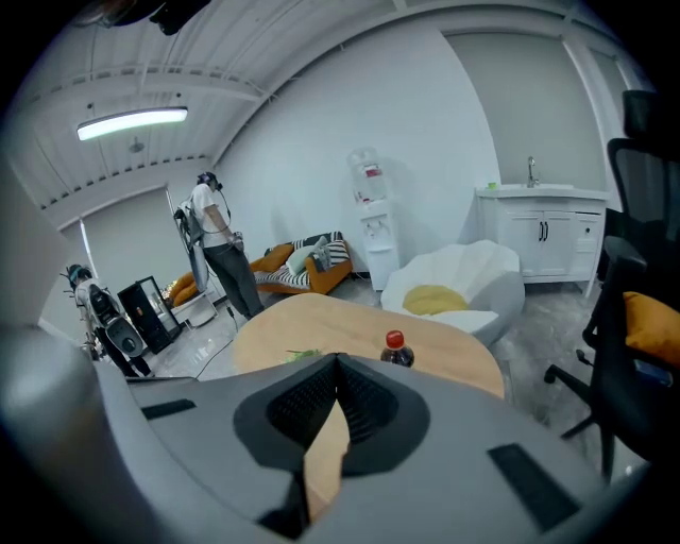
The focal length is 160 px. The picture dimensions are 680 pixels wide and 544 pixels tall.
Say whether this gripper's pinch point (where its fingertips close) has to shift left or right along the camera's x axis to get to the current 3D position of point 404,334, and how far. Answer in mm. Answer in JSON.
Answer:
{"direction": "right", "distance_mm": 193}

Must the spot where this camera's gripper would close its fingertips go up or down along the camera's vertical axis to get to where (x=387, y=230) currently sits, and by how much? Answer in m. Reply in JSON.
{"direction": "up", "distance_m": 0.440}

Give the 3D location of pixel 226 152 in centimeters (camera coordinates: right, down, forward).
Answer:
(-203.6, -224.6, 210.9)

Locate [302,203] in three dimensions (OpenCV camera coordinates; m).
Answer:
(-0.472, -0.924, 1.895)

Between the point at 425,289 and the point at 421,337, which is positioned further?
the point at 425,289

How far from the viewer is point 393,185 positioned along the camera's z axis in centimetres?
132.8

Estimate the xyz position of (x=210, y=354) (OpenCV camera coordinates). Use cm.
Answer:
(-128.6, 77.6, 125.8)

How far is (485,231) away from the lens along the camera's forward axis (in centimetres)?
97.5

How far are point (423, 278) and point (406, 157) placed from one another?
3.493 feet

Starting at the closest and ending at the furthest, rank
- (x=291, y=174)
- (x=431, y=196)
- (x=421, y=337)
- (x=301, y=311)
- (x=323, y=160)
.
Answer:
(x=421, y=337) < (x=301, y=311) < (x=431, y=196) < (x=323, y=160) < (x=291, y=174)

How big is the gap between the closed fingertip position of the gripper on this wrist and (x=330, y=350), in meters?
0.39

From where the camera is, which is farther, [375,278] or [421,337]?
[375,278]

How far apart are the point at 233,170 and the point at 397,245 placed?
3.00 meters

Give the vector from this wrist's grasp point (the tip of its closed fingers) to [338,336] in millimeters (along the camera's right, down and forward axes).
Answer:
(3, 142, 400)

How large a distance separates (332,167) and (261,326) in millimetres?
1645

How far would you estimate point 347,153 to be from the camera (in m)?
1.37

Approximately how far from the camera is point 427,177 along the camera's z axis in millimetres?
1161

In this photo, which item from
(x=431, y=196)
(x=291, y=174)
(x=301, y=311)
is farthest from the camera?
(x=291, y=174)

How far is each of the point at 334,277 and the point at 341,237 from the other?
0.53m

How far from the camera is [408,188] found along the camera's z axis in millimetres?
1281

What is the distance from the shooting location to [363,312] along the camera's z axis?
1.914ft

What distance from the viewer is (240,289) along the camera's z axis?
1411mm

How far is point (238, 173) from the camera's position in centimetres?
218.7

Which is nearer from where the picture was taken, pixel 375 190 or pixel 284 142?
pixel 375 190

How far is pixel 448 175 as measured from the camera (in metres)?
1.06

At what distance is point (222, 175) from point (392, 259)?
3444 millimetres

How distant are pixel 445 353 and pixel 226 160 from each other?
12.358 ft
